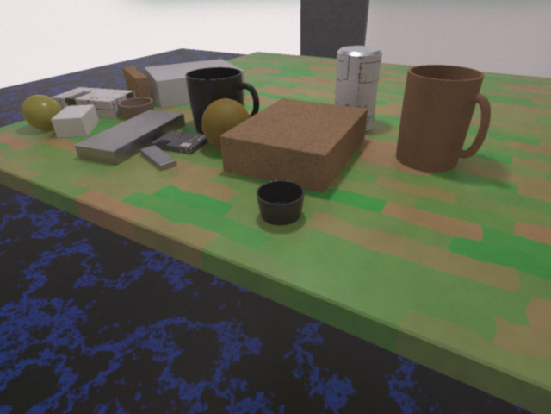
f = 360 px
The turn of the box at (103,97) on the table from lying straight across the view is 17°.
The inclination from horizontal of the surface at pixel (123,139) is 1°.
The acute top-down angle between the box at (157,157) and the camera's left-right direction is 51°.
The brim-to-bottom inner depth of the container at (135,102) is 22 millimetres.
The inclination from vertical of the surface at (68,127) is 0°.
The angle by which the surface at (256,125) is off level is 0°.
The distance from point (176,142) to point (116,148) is 83 millimetres.
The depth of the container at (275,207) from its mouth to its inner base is 24 millimetres.
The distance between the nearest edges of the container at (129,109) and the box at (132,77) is 43 millimetres.
